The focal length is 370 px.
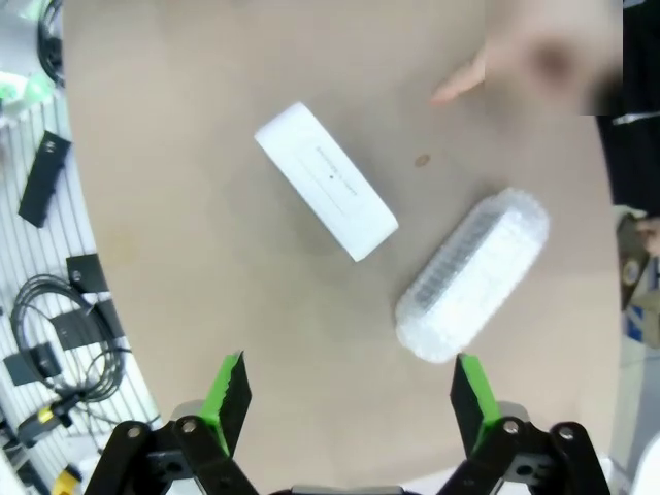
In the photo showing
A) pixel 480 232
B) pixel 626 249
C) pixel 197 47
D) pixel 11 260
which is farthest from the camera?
pixel 626 249

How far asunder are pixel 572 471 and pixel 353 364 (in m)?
0.321

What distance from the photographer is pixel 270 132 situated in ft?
0.917

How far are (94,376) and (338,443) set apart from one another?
1.386ft

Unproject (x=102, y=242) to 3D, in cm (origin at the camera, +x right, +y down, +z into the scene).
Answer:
(-24.5, -1.4, 35.3)

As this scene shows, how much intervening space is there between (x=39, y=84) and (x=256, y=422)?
61.9cm

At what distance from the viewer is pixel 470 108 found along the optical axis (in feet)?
1.140

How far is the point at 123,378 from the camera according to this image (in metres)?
0.523

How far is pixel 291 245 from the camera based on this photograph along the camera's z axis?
36.1cm

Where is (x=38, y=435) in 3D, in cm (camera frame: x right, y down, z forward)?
(-55.8, 34.4, 49.7)

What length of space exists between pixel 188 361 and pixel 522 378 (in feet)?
1.270

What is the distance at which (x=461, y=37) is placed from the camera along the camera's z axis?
1.100ft

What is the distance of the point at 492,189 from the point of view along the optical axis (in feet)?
1.182

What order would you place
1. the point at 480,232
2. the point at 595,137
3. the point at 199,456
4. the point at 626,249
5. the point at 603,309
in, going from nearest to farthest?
the point at 199,456 < the point at 480,232 < the point at 595,137 < the point at 603,309 < the point at 626,249

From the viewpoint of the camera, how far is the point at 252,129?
343 millimetres

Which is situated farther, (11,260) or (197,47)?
(11,260)

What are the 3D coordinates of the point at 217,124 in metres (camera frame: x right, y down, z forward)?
(-0.111, -0.130, 0.341)

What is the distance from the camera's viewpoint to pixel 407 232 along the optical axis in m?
0.363

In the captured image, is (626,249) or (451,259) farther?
(626,249)

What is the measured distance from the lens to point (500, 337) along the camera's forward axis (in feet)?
1.259

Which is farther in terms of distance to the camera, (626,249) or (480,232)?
(626,249)

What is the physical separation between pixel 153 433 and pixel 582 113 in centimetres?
48.8

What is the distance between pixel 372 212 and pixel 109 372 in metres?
0.501
